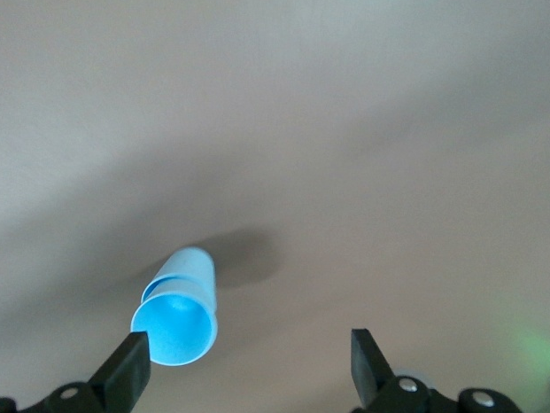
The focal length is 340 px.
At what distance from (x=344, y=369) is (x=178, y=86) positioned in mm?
437

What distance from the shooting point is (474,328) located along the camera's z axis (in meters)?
0.482

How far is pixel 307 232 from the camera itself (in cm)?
41.7

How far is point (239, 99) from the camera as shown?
0.360 m

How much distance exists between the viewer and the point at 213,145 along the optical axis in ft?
1.229

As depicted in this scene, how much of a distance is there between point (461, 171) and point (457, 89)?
0.093m

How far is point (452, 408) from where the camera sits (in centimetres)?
10.1

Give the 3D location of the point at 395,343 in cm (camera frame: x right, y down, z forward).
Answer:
(17.2, 19.5, 48.4)

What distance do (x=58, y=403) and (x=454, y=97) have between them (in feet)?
1.356

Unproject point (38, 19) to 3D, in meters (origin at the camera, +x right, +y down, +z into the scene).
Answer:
(-0.220, -0.174, 0.318)

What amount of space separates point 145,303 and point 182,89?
0.214 m

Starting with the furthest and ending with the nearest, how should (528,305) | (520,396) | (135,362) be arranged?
(520,396), (528,305), (135,362)

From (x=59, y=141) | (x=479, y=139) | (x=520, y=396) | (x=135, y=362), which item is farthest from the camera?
(x=520, y=396)

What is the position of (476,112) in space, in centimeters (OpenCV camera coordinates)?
(22.3, -10.3, 37.6)

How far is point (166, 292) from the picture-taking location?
0.977 ft

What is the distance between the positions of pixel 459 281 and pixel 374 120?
250mm

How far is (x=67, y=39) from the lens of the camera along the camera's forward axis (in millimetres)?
329

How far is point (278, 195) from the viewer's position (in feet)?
1.308

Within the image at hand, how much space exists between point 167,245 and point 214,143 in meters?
0.139

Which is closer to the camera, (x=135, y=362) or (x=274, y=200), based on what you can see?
(x=135, y=362)

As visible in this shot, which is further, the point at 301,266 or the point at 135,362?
the point at 301,266

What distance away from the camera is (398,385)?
10.5 cm

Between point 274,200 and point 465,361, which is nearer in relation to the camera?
point 274,200
